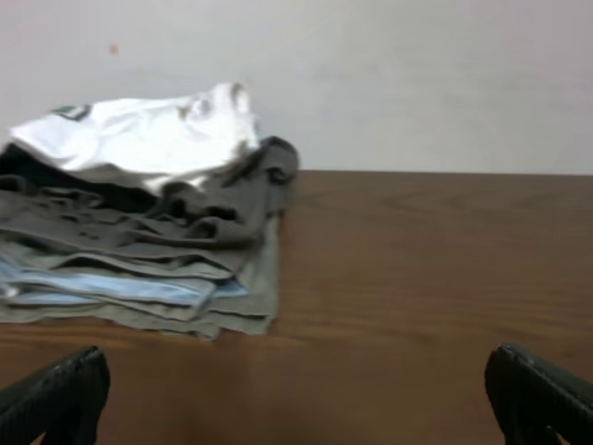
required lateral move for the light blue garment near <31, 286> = Left
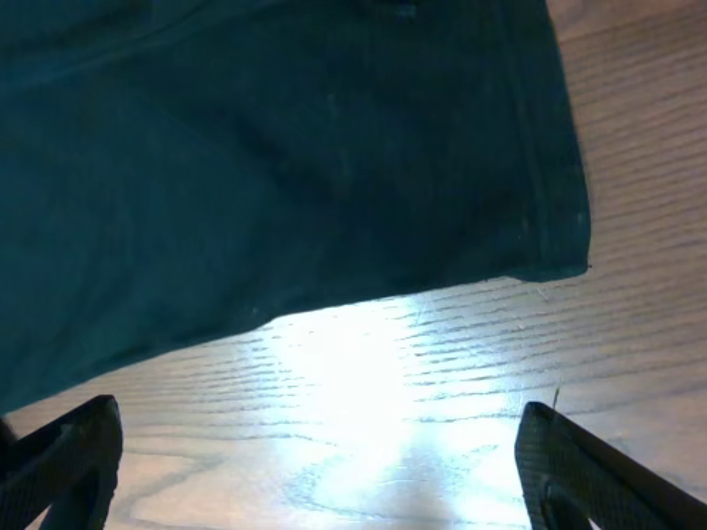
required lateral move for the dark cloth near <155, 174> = Left
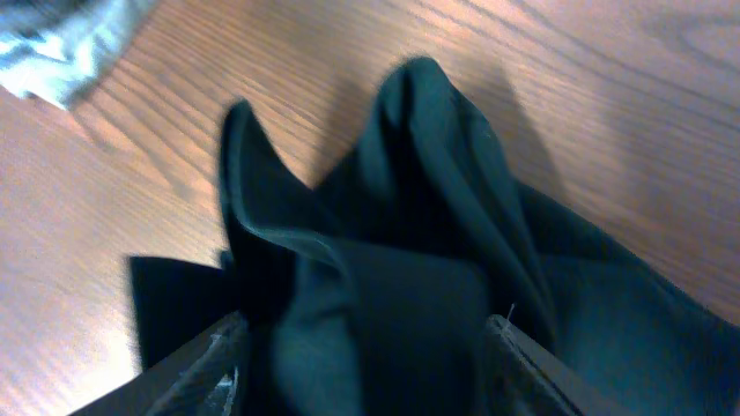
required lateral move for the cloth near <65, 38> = Left
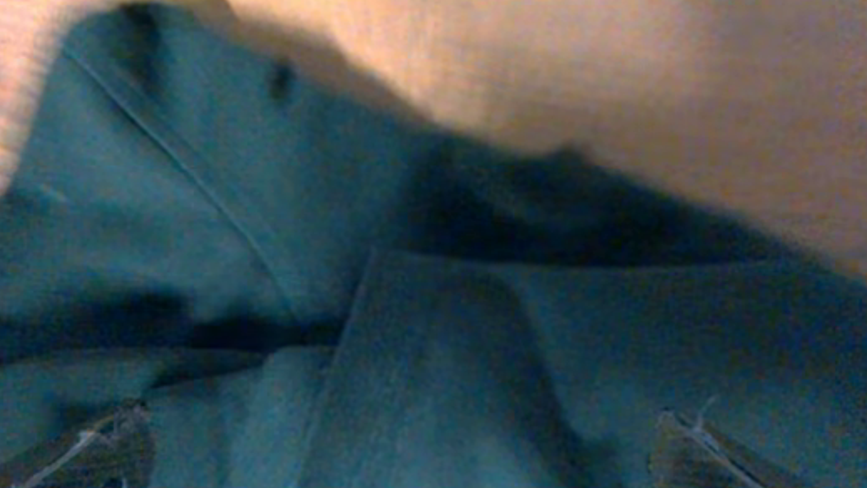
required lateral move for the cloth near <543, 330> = Right
